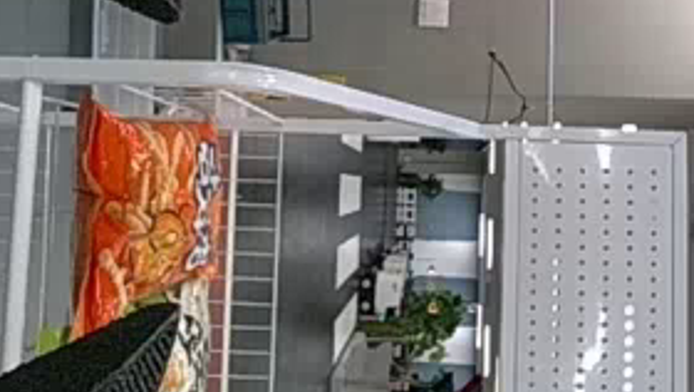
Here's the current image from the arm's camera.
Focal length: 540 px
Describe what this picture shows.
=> A sideways view of a white wire rack with packaged snacks on it, a perforated white panel, and a room with a green plant in the background.
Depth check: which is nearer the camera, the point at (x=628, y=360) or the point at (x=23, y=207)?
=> point at (x=23, y=207)
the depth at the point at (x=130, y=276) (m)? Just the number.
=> 0.408
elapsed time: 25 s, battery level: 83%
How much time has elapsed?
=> The elapsed time is 25 s.
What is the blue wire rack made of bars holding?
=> The rack is white, and it holds snack bags.
